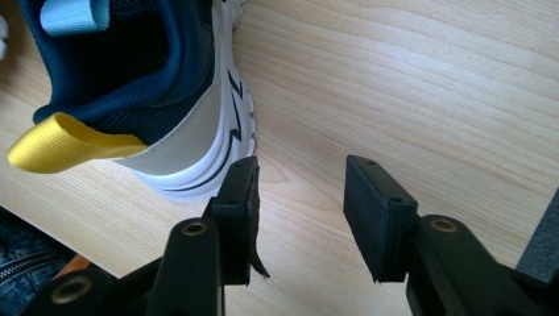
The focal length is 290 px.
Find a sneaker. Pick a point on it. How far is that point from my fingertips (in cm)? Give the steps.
Where the fingertips would meet: pixel (301, 174), depth ≈ 11.2 cm
Sneaker: pixel (150, 108), depth ≈ 10.5 cm
Ahead = object depth - fingertip depth = 10.5 - 11.2 = -0.7 cm
Right of the fingertips ≈ -5.6 cm
Down from the fingertips ≈ -2.5 cm
Distance = √(ahead² + right² + down²) = √((-0.7)² + (-5.6)² + (-2.5)²) = 6.2 cm
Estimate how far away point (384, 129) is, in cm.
17.9
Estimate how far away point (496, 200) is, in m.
0.17
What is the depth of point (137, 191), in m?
0.21
